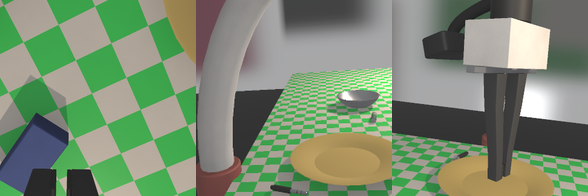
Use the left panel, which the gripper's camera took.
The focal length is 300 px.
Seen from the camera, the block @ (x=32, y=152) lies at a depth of 24.5 cm.
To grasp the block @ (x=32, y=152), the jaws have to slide left.
